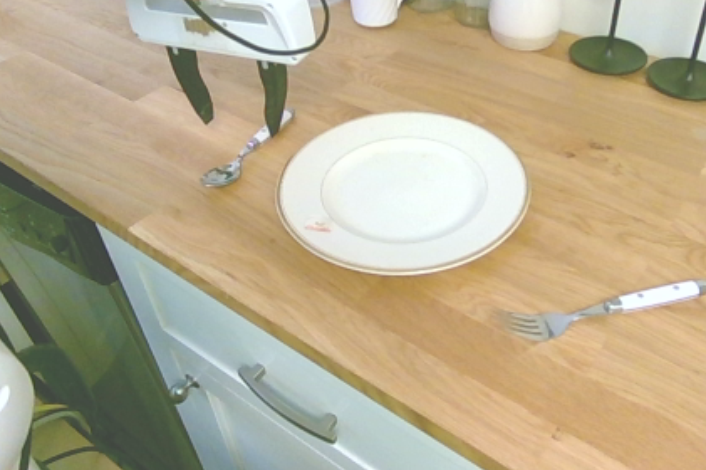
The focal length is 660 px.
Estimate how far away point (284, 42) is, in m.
0.618
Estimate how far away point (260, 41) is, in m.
0.628
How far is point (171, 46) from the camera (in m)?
0.684
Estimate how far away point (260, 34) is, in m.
0.623
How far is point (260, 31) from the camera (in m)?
0.621
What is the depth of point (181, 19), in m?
0.648
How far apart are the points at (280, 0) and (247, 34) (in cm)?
5.9
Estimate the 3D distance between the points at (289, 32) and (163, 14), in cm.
14.6
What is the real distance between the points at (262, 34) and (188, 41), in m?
0.093
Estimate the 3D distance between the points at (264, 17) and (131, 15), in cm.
16.0
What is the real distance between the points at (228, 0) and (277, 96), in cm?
11.1
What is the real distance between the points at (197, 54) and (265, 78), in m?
0.093
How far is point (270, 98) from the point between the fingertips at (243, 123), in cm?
7.1
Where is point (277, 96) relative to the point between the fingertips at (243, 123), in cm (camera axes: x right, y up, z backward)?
4.8, 2.4, 4.6
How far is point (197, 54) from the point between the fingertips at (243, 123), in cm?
8.7
